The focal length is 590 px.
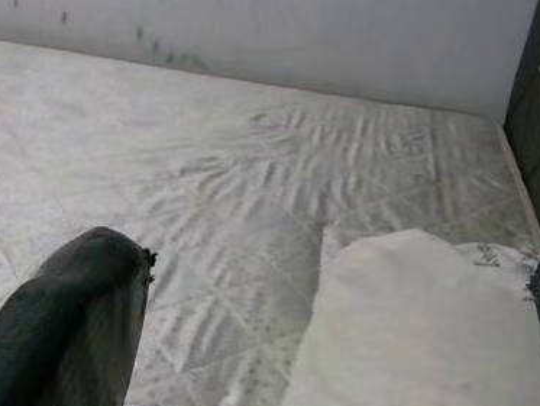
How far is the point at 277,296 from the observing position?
71.0 cm

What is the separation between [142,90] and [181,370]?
2.528ft

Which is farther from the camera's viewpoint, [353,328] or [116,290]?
[353,328]

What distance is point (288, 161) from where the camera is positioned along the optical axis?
1013 mm

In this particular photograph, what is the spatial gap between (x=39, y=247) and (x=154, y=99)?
521mm

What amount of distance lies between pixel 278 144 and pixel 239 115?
143 millimetres

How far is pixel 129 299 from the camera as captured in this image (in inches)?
3.46

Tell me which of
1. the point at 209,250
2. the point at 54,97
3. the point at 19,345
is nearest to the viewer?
the point at 19,345

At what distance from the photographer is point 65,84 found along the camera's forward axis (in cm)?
123.2

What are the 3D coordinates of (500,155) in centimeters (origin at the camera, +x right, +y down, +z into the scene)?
(42.7, -8.7, 108.0)

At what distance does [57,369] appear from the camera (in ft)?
0.21

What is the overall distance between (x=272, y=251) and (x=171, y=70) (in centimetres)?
74.6

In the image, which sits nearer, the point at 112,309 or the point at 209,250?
the point at 112,309

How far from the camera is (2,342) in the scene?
64 mm

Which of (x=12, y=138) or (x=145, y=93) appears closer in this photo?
(x=12, y=138)

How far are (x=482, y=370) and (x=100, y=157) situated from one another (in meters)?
0.73

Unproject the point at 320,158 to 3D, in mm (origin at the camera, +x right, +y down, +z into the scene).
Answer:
(89, -77, 1033)

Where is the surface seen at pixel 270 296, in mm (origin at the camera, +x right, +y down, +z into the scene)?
(0, 113, 709)

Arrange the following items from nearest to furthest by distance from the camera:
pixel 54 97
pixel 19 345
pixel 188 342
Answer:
pixel 19 345
pixel 188 342
pixel 54 97

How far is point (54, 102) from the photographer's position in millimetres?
1155

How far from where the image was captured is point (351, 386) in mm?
435

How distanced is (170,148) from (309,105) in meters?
0.35

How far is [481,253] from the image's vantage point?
56.4cm
